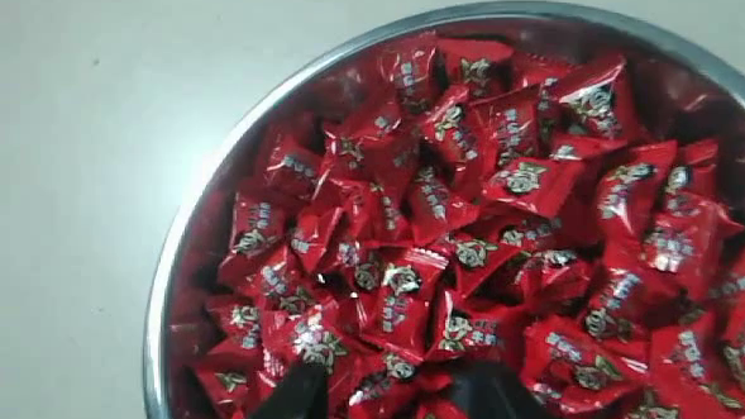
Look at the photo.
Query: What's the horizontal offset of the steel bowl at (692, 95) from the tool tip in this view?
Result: right by 10.3 centimetres
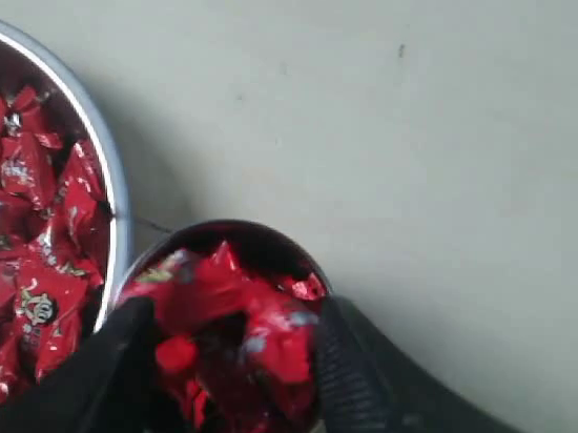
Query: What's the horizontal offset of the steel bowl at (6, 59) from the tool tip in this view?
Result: left by 10.1 centimetres
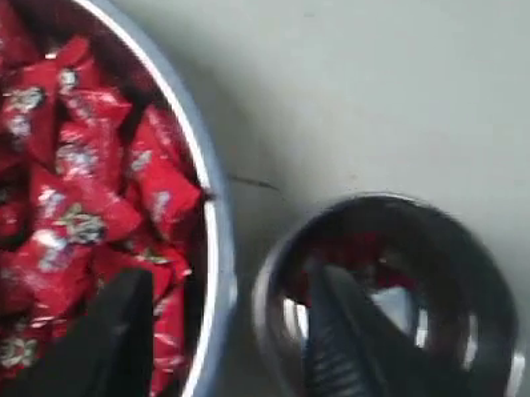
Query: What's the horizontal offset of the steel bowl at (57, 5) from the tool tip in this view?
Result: left by 6.3 centimetres
